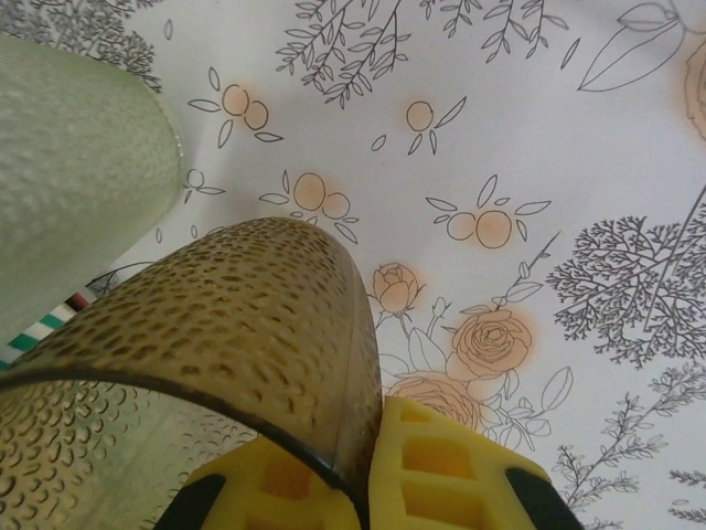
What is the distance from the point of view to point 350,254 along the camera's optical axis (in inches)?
5.74

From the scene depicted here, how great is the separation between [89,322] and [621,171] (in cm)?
13.6

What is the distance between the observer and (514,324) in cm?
14.9

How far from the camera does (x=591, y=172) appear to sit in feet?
0.410

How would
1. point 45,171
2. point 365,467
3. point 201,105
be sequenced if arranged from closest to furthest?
point 365,467
point 45,171
point 201,105

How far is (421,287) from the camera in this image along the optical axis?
0.151 metres

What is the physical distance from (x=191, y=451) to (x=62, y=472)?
0.029 meters

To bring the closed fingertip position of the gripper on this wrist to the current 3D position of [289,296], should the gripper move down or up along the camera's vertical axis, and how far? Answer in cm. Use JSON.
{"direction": "up", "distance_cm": 2.8}

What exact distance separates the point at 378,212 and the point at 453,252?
0.028m

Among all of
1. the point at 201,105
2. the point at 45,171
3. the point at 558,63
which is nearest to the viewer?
the point at 45,171

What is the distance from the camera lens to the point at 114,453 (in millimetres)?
105

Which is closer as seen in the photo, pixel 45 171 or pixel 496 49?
pixel 45 171

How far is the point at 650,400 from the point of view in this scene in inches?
5.92

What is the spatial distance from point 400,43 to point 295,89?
0.035 m

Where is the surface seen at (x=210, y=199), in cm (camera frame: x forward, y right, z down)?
(15.3, -5.2, -2.4)

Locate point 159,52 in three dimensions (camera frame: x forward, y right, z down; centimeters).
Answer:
(13.6, -6.3, -6.8)

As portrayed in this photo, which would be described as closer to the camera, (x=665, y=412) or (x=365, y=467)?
(x=365, y=467)

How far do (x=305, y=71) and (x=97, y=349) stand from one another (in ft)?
0.332

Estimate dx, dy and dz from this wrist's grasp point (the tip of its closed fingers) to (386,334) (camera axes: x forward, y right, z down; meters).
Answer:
(0.067, 0.009, -0.009)

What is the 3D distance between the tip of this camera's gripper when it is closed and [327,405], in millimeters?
30

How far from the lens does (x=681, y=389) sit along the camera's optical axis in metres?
0.146

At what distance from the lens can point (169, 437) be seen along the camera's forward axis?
4.47 inches

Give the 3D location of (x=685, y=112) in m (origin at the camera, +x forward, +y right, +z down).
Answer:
(0.114, 0.089, -0.041)

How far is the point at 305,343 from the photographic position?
7.5cm

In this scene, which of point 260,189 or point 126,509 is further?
point 260,189

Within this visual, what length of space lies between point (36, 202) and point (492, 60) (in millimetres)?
118

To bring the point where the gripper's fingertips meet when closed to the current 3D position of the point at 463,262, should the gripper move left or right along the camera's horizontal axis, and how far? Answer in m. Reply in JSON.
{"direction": "right", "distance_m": 0.034}
